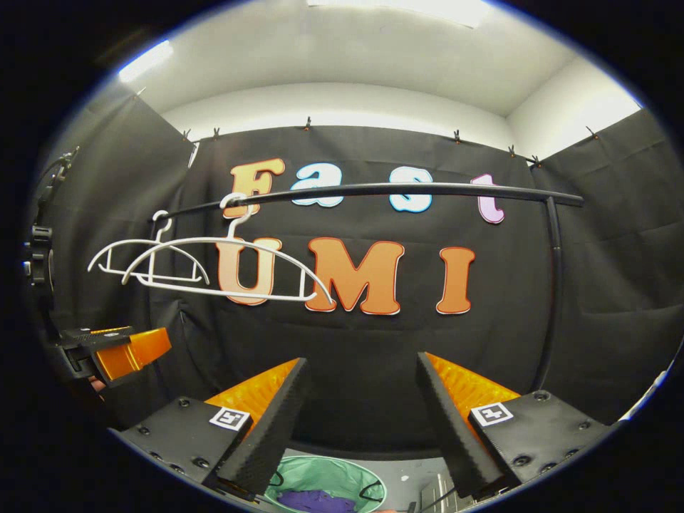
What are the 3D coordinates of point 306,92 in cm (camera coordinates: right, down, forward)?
(-34.6, -164.0, 150.4)

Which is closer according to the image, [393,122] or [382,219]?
[382,219]

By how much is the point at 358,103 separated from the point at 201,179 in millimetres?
1378

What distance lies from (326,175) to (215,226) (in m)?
0.578

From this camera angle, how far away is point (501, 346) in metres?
0.800

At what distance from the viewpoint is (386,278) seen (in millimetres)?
875

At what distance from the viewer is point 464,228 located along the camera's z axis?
2.987 feet

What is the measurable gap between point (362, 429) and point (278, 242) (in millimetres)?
1007

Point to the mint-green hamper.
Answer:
[328, 479]

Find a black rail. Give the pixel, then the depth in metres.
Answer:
(400,189), 0.288 metres

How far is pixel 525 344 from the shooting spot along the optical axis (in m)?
0.792

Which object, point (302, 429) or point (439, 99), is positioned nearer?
point (302, 429)

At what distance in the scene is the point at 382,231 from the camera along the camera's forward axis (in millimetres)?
912

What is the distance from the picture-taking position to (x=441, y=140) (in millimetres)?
999

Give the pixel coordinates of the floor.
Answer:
(414, 488)

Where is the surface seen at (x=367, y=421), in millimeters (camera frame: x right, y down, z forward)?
(93, 810, 744)

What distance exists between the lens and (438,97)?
1521 millimetres

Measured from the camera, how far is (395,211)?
931 millimetres

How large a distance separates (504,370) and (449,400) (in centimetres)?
114.1
